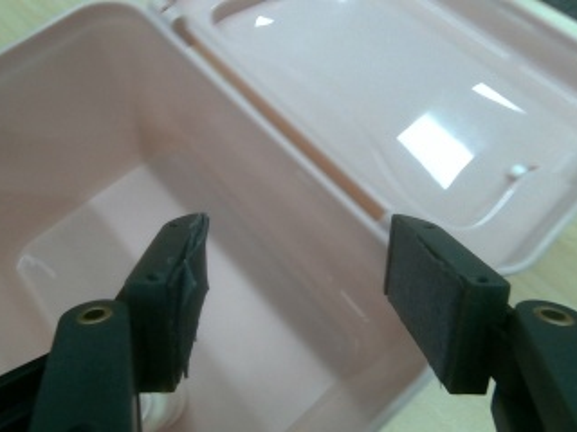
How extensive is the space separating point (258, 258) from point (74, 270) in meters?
0.127

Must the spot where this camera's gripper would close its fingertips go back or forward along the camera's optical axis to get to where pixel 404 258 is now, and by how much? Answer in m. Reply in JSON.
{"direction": "back", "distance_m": 0.018}

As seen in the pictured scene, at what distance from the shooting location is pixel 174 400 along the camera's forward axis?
0.756ft

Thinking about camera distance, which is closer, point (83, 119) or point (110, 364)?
point (110, 364)

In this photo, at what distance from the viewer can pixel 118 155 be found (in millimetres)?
264

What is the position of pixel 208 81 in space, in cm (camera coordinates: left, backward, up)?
(3.8, -18.4, 6.4)

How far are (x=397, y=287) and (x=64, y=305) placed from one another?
0.779ft

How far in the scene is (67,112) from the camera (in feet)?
0.696

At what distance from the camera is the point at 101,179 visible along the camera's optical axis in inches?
10.58

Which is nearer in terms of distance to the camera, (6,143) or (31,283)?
(6,143)

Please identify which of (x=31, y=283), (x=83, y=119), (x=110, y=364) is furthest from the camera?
(x=31, y=283)

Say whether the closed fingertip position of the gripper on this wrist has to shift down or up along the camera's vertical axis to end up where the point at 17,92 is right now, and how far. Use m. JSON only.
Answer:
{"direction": "up", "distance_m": 0.070}

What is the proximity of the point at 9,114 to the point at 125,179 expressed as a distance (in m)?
0.102

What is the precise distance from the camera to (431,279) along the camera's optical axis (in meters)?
0.082

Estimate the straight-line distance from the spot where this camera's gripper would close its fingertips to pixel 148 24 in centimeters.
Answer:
14.3

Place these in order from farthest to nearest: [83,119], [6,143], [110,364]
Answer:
1. [83,119]
2. [6,143]
3. [110,364]

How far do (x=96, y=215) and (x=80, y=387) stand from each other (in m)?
0.253

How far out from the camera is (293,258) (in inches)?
10.21

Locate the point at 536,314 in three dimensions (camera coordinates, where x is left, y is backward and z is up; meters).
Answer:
(-0.041, -0.068, -0.017)

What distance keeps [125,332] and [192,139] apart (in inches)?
8.73

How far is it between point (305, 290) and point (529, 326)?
195 mm

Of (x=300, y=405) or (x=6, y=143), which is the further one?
(x=300, y=405)

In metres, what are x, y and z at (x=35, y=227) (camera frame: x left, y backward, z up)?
(0.173, -0.254, -0.008)

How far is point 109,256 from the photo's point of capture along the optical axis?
26.2cm

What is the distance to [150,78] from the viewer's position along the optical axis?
0.224 m

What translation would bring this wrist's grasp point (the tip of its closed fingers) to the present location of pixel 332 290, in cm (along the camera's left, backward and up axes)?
(-2.7, -13.6, -3.8)

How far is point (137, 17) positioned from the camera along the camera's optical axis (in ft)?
0.611
